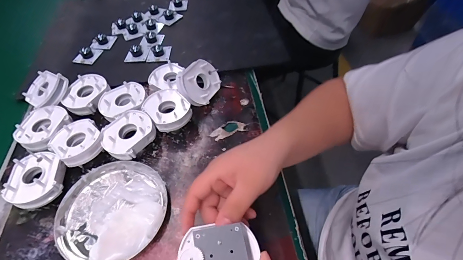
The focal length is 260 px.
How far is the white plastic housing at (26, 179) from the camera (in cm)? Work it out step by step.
Edge pixels: (3, 185), (63, 186)
True span ≈ 7.7 cm
Span in the image = √((63 - 3)² + (186 - 185)²) = 60 px
Depth = focal length × true span / span in the image = 260 × 7.7 / 60 = 33.4 cm
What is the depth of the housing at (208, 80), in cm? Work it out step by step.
Edge pixels: (178, 73), (209, 103)
True span ≈ 6.9 cm
Span in the image = √((209 - 178)² + (103 - 73)²) = 43 px
Depth = focal length × true span / span in the image = 260 × 6.9 / 43 = 41.7 cm
